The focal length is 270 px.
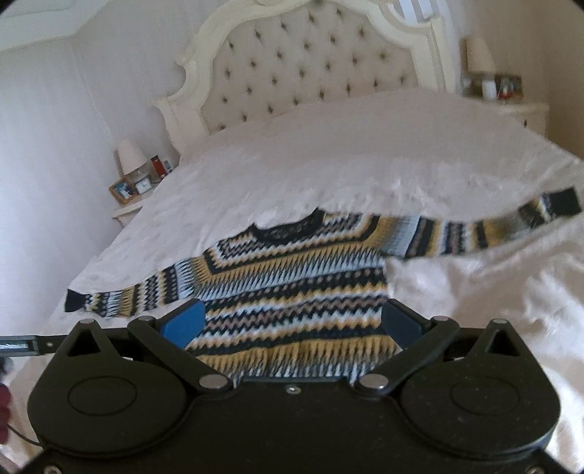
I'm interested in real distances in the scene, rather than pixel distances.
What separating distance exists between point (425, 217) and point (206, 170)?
972 mm

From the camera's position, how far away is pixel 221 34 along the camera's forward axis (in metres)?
1.140

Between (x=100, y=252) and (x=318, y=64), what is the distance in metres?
1.707

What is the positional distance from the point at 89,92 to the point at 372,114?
1877 mm

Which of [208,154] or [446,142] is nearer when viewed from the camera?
[446,142]

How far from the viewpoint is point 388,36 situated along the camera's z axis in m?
1.087

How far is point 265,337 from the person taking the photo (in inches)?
16.30

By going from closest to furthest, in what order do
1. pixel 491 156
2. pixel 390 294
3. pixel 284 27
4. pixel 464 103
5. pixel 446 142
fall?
pixel 390 294 → pixel 491 156 → pixel 446 142 → pixel 464 103 → pixel 284 27

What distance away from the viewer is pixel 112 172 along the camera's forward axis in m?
1.547

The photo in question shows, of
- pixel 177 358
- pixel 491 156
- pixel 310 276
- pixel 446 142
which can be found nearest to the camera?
pixel 177 358

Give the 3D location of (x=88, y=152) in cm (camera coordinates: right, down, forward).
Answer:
(-136.6, -59.5, 133.7)

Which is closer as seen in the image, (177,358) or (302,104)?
(177,358)

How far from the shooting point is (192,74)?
1.288 metres

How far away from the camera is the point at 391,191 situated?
63.6 centimetres

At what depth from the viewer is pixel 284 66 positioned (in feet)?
4.123

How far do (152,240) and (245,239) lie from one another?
0.391m

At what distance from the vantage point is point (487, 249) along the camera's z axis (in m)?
0.387

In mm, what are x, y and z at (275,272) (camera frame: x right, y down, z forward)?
(-41, 58, 534)

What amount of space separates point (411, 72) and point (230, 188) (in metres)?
1.186

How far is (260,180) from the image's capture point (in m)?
0.915

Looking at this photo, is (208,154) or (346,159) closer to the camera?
(346,159)

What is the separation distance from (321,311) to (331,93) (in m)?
1.309

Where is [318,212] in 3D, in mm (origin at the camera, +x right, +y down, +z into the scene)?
(56, -73, 656)
